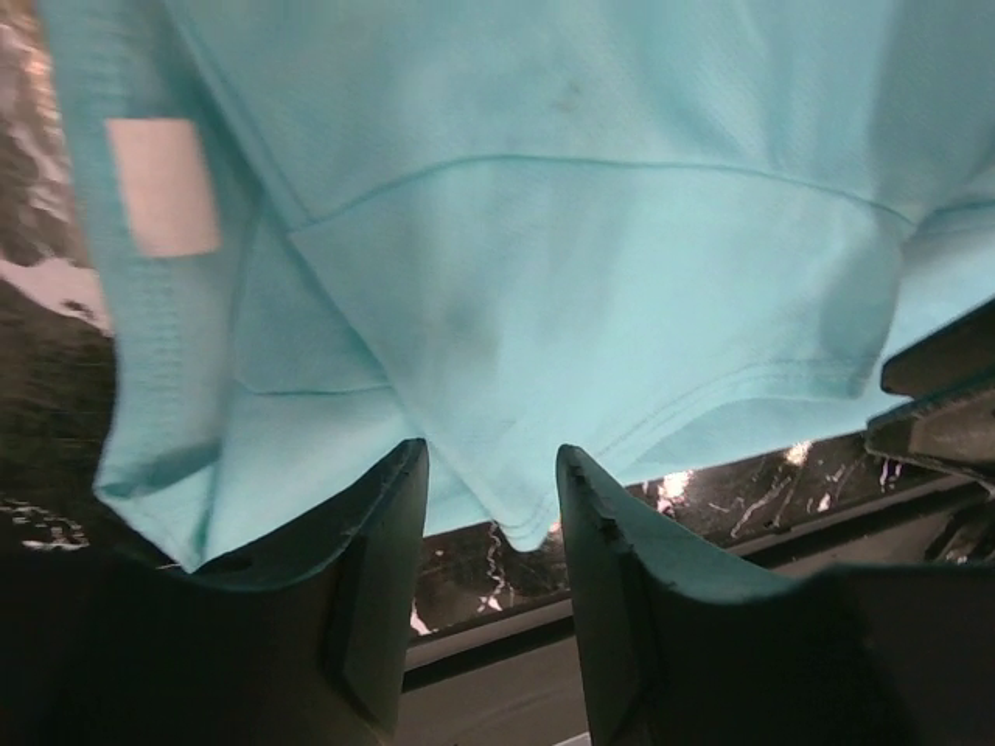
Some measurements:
How far apart sideways are the gripper tips and the turquoise cloth located at (641, 232), and in what direction? No need to be exact. Reply in plain English.
The sideways correction needed to align the end effector with the turquoise cloth located at (641, 232) is 4 cm right.

left shift needed to align gripper with the white tag located at (164, 179)?
Yep.

Along the direction of approach, how far does the turquoise cloth located at (641, 232) lie ahead of the tips? No need to be exact. Reply in plain English.
Along the gripper's pointing direction, the turquoise cloth located at (641, 232) lies ahead of the fingertips by 6 cm.

depth from camera for the white tag located at (164, 179)
No need to be exact. Reply in plain English.
In camera coordinates, the white tag located at (164, 179) has a depth of 11 cm.

